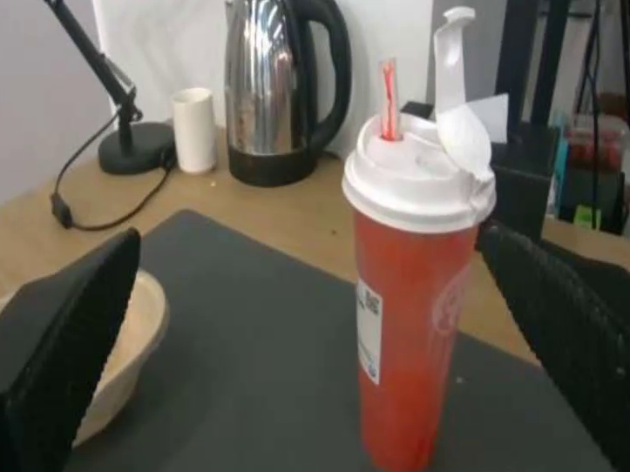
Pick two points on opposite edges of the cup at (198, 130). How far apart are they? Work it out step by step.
True size ≈ 6.8 cm
Opposite edges: (173, 132), (215, 129)
Size in the image = √((215 − 173)² + (132 − 129)²) = 42 px
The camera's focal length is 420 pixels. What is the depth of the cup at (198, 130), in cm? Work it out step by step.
Distance from the camera = focal length × true size ÷ size in the image = 420 × 6.8 ÷ 42 = 68.0 cm
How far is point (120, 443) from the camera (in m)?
0.352
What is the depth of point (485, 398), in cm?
36.5
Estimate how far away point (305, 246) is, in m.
0.551
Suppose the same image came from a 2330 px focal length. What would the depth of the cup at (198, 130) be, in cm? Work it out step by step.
Distance from the camera = focal length × true size ÷ size in the image = 2330 × 6.8 ÷ 42 = 377.2 cm
